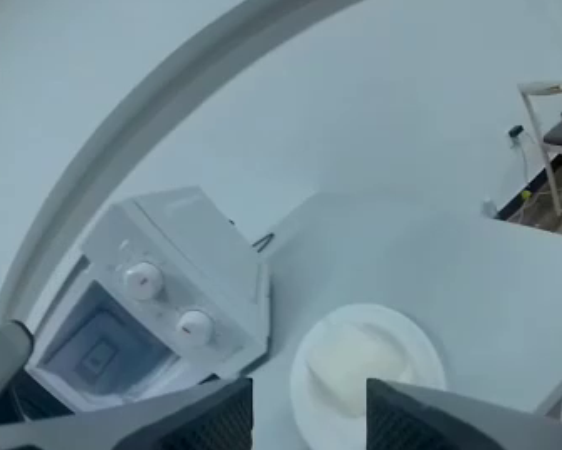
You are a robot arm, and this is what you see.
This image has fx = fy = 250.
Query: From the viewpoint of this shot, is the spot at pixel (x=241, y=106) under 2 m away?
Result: Yes.
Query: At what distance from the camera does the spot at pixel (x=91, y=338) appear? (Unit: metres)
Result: 0.477
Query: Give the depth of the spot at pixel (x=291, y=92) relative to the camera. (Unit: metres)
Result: 0.936
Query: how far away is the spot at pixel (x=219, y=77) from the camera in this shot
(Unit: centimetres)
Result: 91.6
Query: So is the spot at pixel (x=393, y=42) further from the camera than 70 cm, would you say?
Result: Yes.
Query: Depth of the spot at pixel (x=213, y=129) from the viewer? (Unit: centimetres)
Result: 95.1
